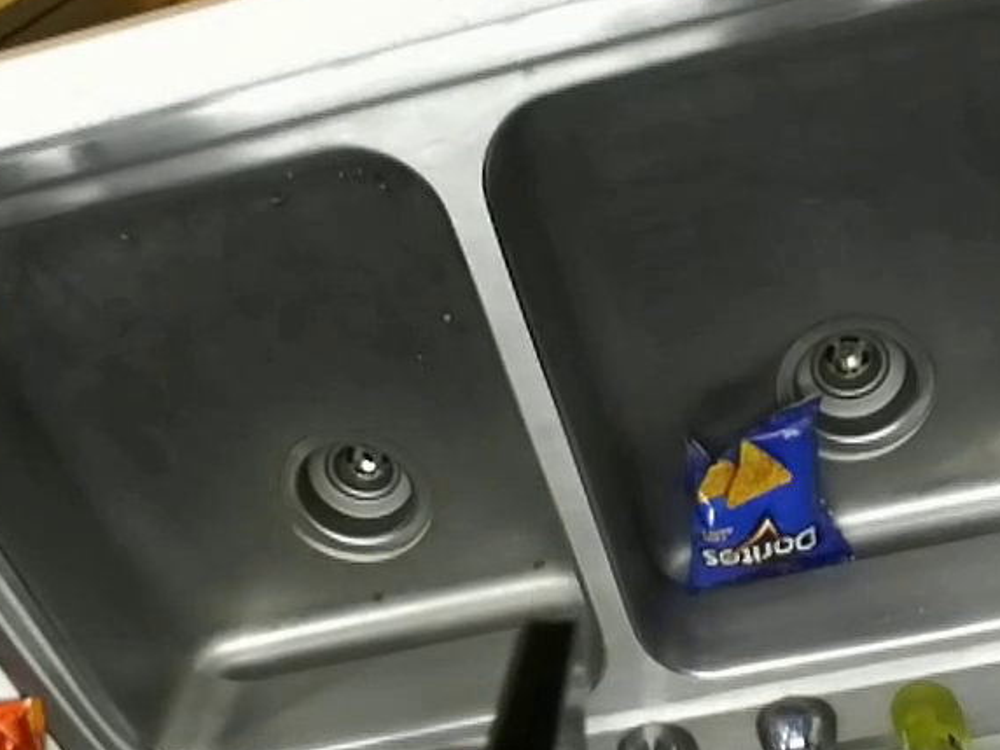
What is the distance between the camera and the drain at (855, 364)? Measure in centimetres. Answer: approx. 86.5 cm
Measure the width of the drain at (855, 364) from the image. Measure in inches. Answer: approx. 3.0 in
